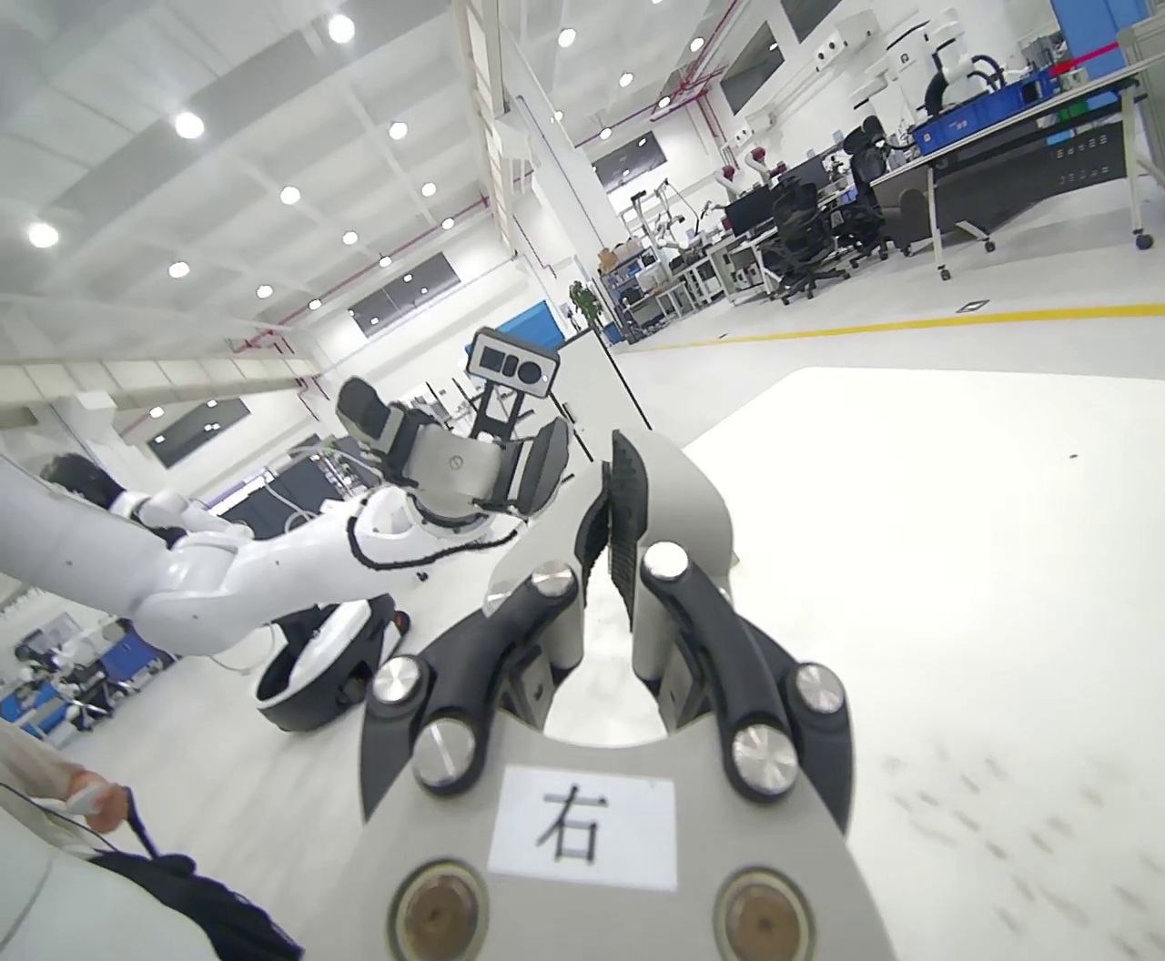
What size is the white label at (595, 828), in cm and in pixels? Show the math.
True size ≈ 2.1 cm
Edge pixels: (496, 819), (675, 836)
Size in the image = sqrt((675 - 496)^2 + (836 - 819)^2) = 180 px
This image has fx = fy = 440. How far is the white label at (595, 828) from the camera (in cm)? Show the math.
Distance from the camera = focal length * true size / size in the image = 440 * 2.1 / 180 = 5.1 cm
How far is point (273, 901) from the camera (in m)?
1.170
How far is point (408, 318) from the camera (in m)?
6.454
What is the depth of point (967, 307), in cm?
231.3
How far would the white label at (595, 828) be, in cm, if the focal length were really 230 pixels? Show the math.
Distance from the camera = focal length * true size / size in the image = 230 * 2.1 / 180 = 2.7 cm
